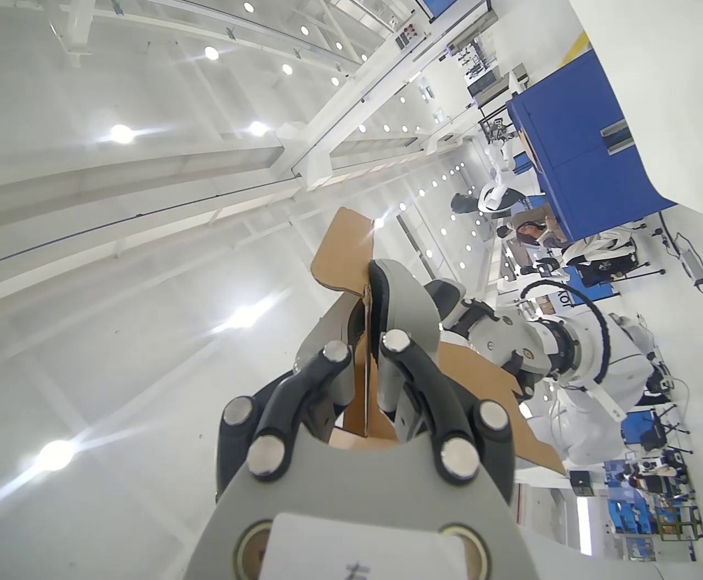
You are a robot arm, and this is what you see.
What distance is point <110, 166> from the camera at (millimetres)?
The camera is separated from point <110, 166> by 3115 mm.
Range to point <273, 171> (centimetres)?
Along the camera's viewing axis, point <273, 171> is 520.1 cm out.
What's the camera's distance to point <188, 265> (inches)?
The distance between the lens and point <188, 265> is 160.1 in.
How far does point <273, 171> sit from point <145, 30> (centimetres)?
The real-world distance between point <145, 30> and point <273, 171> is approximately 277.7 cm.
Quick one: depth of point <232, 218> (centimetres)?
The estimated depth of point <232, 218> from the camera is 469.1 cm.
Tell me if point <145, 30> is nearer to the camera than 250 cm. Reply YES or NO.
NO
